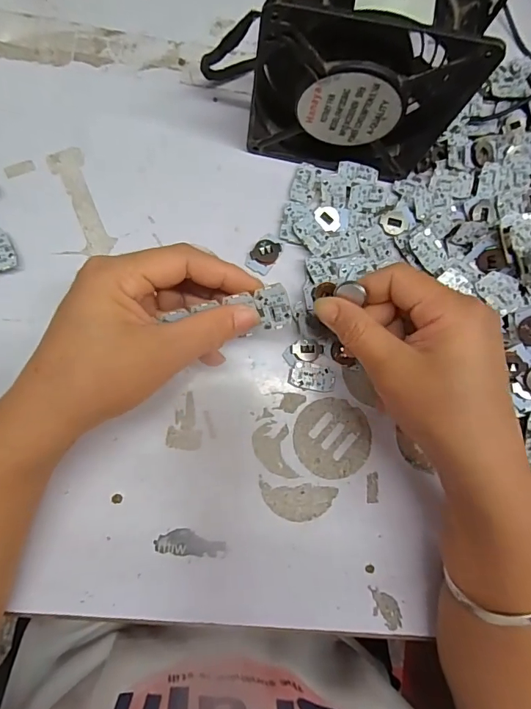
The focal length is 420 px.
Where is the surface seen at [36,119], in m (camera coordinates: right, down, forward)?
(-0.165, -0.169, 0.289)

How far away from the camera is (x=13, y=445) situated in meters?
0.190

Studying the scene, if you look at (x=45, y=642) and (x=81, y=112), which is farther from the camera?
(x=45, y=642)

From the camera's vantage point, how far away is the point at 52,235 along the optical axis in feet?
0.917

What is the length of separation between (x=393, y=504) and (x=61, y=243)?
0.958 ft

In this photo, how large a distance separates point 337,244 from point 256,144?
0.304 ft

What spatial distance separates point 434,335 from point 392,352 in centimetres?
2.2

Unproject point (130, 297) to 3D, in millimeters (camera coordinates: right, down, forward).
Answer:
(-66, -28, 201)

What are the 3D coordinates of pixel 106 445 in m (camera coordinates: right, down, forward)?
(-0.105, 0.060, 0.272)

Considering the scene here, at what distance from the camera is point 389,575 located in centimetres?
29.3

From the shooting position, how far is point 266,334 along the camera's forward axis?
0.297 m

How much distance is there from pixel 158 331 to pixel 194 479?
0.122 meters

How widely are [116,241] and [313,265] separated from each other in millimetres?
140

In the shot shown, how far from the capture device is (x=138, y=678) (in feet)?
0.774

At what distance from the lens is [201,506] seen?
0.914ft

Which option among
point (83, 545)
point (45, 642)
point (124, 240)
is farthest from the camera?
point (45, 642)

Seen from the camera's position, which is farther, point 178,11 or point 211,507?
point 178,11

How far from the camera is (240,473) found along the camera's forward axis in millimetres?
285

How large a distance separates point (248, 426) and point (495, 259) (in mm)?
208

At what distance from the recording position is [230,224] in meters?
0.302

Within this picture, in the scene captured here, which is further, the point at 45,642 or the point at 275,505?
the point at 45,642

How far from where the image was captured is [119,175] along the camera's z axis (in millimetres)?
295

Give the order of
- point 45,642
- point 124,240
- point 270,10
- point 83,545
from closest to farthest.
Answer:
point 270,10 < point 83,545 < point 124,240 < point 45,642
